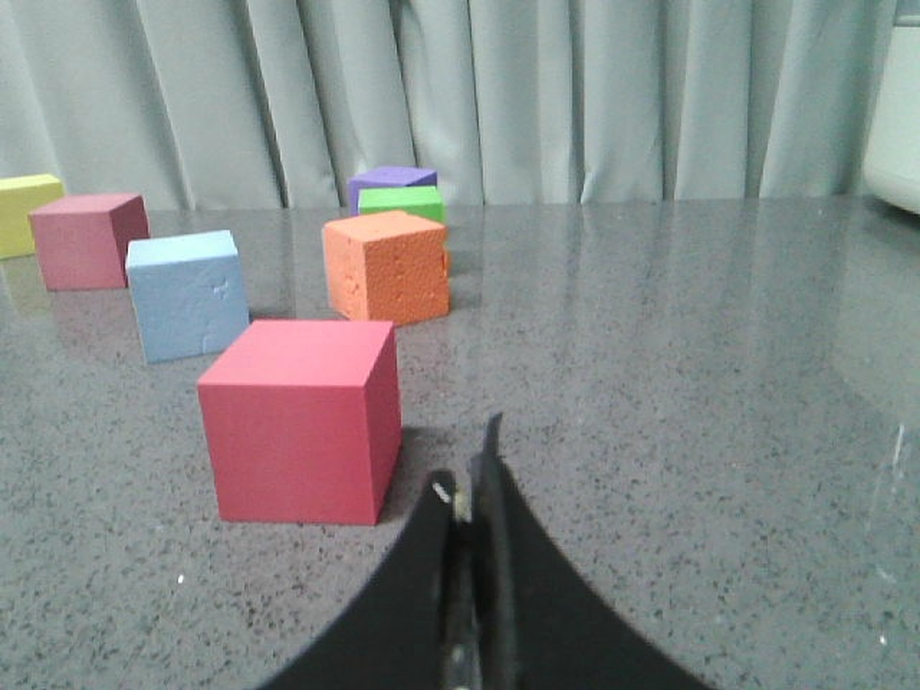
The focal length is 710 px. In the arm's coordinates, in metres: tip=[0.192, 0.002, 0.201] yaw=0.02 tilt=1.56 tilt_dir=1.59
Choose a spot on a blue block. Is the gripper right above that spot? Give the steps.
Blue block: pixel (187, 276)
Going straight down, the gripper lands: below the picture
Error right in the picture ≈ -0.163 m
Error up in the picture ≈ 0.292 m
Picture right, in the arm's axes = (cos(yaw), sin(yaw)) = (cos(0.02), sin(0.02)) = (1.000, 0.020)
Picture up, in the arm's axes = (-sin(yaw), cos(yaw)) = (-0.020, 1.000)
Move = error right × picture right + error up × picture up = -0.163 × (1.000, 0.020) + 0.292 × (-0.020, 1.000) = (-0.169, 0.289) m
Target = tip + move = (0.192, 0.002) + (-0.169, 0.289) = (0.023, 0.291) m
Length of the move = √((-0.169)² + 0.289²) = 0.335 m
Lined up (within 0.02 m)? 0.335 ≥ 0.02, so no
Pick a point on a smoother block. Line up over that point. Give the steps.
Smoother block: pixel (384, 258)
Going straight down, the gripper lands: below the picture
Error right in the picture ≈ -0.054 m
Error up in the picture ≈ 0.322 m
Picture right, in the arm's axes = (cos(yaw), sin(yaw)) = (cos(0.02), sin(0.02)) = (1.000, 0.020)
Picture up, in the arm's axes = (-sin(yaw), cos(yaw)) = (-0.020, 1.000)
Move = error right × picture right + error up × picture up = -0.054 × (1.000, 0.020) + 0.322 × (-0.020, 1.000) = (-0.060, 0.321) m
Target = tip + move = (0.192, 0.002) + (-0.060, 0.321) = (0.132, 0.323) m
Length of the move = √((-0.060)² + 0.321²) = 0.327 m
Lined up to begin with (within 0.02 m)? 0.327 ≥ 0.02, so no
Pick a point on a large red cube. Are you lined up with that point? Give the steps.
Large red cube: pixel (298, 398)
Going straight down, the gripper lands: below the picture
Error right in the picture ≈ -0.063 m
Error up in the picture ≈ 0.129 m
Picture right, in the arm's axes = (cos(yaw), sin(yaw)) = (cos(0.02), sin(0.02)) = (1.000, 0.020)
Picture up, in the arm's axes = (-sin(yaw), cos(yaw)) = (-0.020, 1.000)
Move = error right × picture right + error up × picture up = -0.063 × (1.000, 0.020) + 0.129 × (-0.020, 1.000) = (-0.066, 0.128) m
Target = tip + move = (0.192, 0.002) + (-0.066, 0.128) = (0.126, 0.130) m
Length of the move = √((-0.066)² + 0.128²) = 0.144 m
Lined up (within 0.02 m)? 0.144 ≥ 0.02, so no
